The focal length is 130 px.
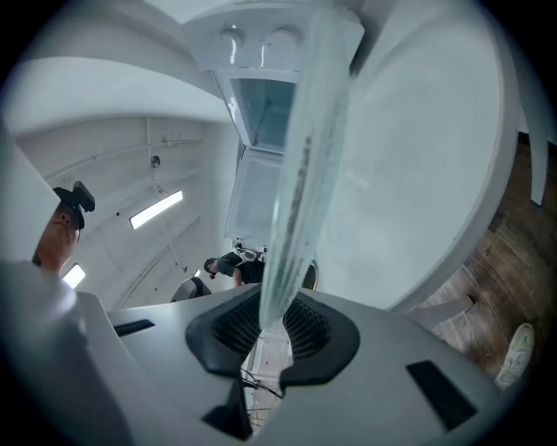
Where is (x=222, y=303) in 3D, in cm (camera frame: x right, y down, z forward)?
(-3.3, 4.8, 6.8)

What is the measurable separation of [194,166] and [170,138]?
1247mm

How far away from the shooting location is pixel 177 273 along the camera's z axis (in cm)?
334.9

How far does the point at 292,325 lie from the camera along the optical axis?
0.084 metres

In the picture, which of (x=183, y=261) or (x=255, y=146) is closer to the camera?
(x=255, y=146)

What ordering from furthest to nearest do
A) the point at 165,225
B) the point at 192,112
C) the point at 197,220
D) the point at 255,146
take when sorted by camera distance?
the point at 197,220, the point at 165,225, the point at 192,112, the point at 255,146

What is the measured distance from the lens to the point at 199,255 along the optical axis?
450.7 centimetres

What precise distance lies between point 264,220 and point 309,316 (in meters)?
0.425

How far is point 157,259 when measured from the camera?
2.498m

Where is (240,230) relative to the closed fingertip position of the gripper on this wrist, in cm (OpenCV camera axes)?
(-13.0, -2.5, 37.4)

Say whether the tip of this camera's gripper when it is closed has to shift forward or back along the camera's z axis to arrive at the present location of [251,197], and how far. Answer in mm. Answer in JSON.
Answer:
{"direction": "forward", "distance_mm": 371}

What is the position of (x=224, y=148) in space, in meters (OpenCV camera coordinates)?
(-1.306, -1.853, 2.905)

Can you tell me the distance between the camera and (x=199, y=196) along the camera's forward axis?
3.632 m

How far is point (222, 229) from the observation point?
4.150 m

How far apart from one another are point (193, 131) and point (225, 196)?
1.863 m

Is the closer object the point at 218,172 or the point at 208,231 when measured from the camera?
the point at 218,172

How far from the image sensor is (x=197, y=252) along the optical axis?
4368 millimetres

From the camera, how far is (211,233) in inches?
167.48

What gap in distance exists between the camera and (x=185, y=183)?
9.727ft

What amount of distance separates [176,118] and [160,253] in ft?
9.848

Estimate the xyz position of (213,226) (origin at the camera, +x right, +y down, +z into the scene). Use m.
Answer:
(-2.118, 0.131, 4.129)

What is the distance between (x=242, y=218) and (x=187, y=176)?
11.186ft

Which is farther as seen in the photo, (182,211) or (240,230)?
(182,211)

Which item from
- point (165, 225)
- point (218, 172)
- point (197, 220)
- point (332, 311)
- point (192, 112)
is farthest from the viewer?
point (197, 220)

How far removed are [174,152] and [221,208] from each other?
1968 millimetres

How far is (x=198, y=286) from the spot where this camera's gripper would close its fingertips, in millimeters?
141

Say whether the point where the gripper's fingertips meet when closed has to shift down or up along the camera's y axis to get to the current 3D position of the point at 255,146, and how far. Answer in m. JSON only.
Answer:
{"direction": "up", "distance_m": 0.340}
